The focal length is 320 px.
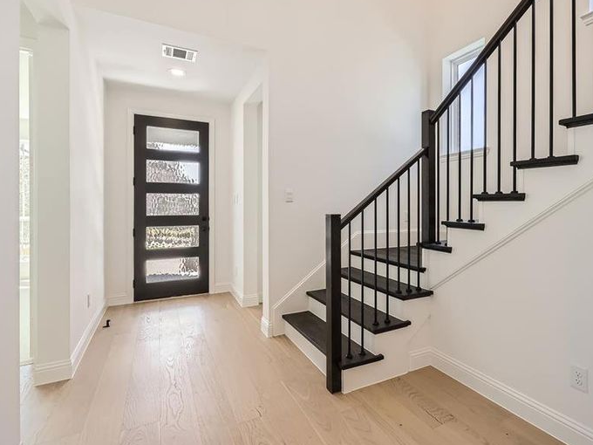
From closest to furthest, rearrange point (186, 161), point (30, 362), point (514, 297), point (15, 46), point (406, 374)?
point (15, 46)
point (514, 297)
point (406, 374)
point (30, 362)
point (186, 161)

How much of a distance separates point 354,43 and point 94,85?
2601 millimetres

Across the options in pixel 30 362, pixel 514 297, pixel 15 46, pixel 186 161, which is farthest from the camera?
pixel 186 161

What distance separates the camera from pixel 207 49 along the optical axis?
292 centimetres

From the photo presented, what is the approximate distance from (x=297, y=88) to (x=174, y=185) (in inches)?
87.3

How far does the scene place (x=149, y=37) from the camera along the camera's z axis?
278 cm

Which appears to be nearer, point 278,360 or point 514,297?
point 514,297

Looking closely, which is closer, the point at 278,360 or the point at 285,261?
the point at 278,360

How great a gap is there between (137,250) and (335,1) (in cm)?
364

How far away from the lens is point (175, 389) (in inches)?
88.0

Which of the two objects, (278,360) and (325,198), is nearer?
(278,360)

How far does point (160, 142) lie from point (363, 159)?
2.64 m

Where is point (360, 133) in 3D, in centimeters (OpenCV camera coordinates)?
(69, -95, 329)

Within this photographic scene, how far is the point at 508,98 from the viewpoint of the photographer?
275 cm

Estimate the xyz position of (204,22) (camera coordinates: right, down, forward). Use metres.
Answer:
(-0.75, -1.68, 2.70)

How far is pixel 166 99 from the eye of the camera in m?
4.24

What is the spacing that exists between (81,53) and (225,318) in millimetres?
2710

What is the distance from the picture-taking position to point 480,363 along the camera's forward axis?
2.01 metres

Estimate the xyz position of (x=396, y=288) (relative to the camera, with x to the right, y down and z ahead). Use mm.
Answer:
(772, 497, 2400)

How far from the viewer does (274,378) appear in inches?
91.7

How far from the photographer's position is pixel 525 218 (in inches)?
66.2

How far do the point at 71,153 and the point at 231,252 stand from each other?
2419 mm

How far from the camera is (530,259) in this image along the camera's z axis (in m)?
1.69
